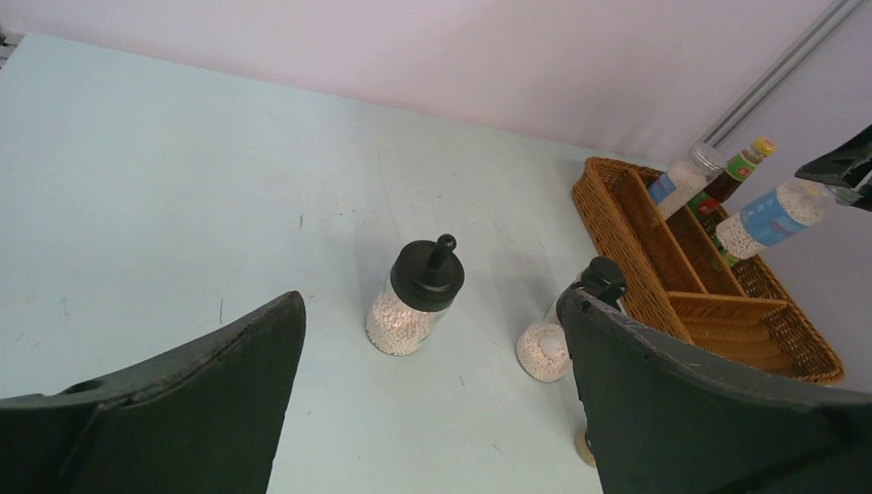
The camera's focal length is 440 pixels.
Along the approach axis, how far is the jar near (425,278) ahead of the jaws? 0.134 meters or so.
